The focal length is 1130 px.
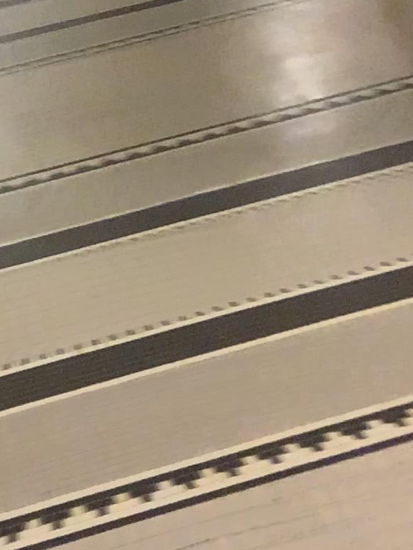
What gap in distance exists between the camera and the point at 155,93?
380 centimetres

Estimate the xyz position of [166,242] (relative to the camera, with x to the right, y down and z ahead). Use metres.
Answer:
(-0.10, -0.08, 2.88)

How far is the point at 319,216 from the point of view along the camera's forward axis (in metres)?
2.89

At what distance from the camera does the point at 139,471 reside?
6.97ft

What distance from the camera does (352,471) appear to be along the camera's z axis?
2.06m

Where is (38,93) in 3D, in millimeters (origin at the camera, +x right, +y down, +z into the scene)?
(-597, -641, 3971)

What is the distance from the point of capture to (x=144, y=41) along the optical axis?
4.33 meters

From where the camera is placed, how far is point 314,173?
3.10 metres

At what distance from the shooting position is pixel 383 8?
13.9 ft

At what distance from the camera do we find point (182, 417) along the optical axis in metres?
2.25

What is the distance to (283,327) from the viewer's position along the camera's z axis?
2.48 meters
